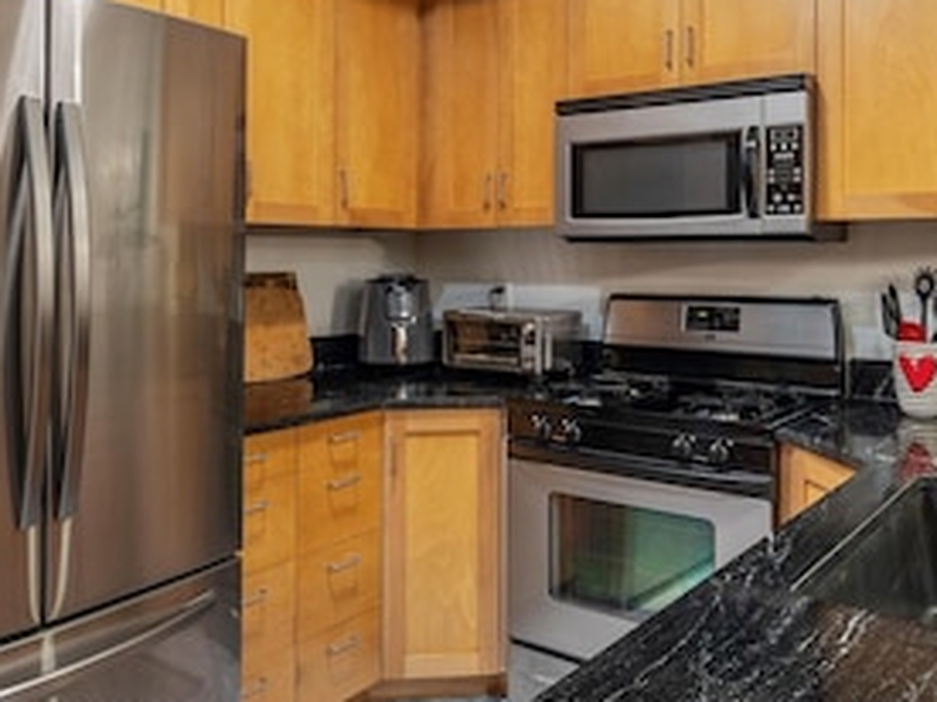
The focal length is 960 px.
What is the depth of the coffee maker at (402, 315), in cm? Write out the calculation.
Opposite edges: (397, 272), (397, 368)
Physical size ≈ 32.6 cm
Apparent size = 368 − 272 = 96 px
Depth = focal length × physical size ÷ apparent size = 960 × 32.6 ÷ 96 = 326.0 cm
